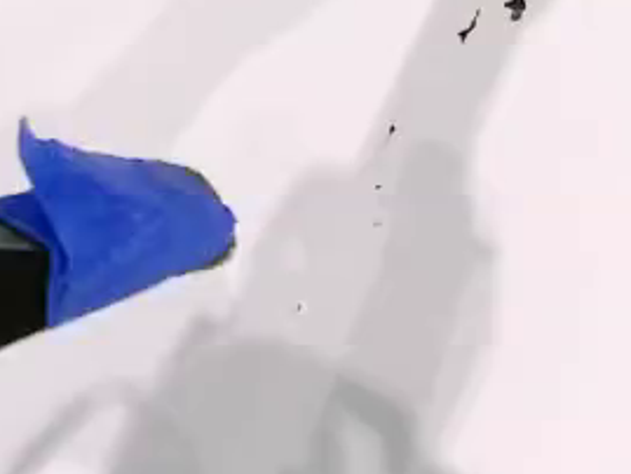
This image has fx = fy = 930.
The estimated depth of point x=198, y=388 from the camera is 0.167 m.
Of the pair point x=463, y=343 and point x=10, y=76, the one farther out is point x=10, y=76.
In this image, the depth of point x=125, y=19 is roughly 0.182 m.
